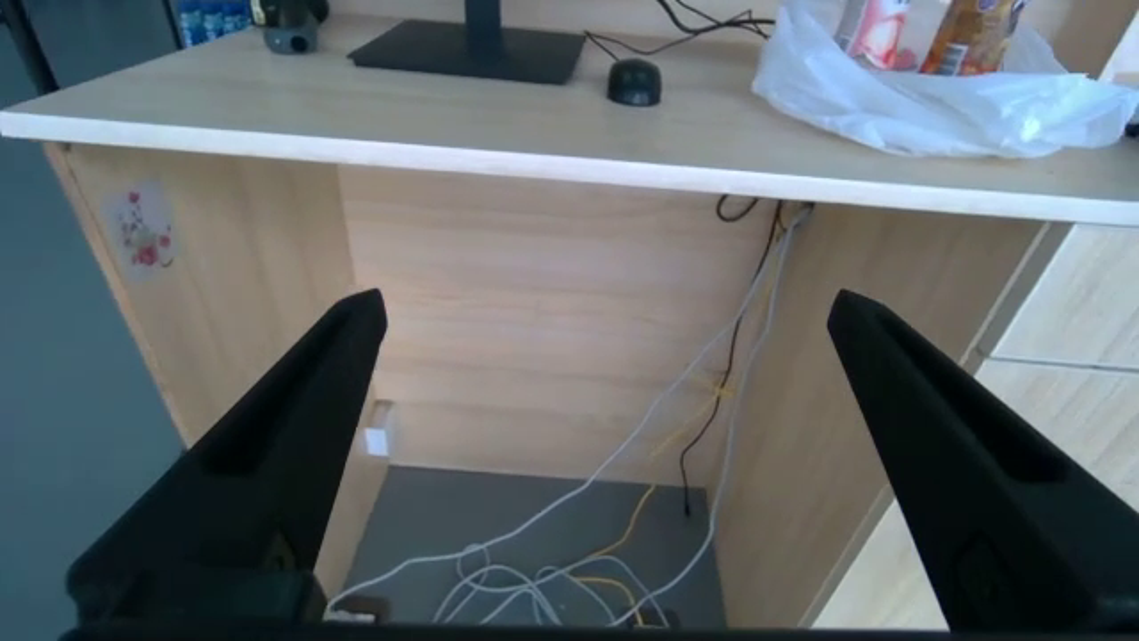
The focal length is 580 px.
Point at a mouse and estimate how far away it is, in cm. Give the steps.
Pixel: (634, 73)
Edge pixels: (609, 82), (661, 82)
Size in the image = 661 - 609 = 52 px
Physical size ≈ 4.7 cm
Depth = focal length · physical size / size in the image = 580 · 4.7 / 52 = 52.4 cm
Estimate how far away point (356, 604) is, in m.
1.09
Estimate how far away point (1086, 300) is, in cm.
46.4
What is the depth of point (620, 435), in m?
1.22
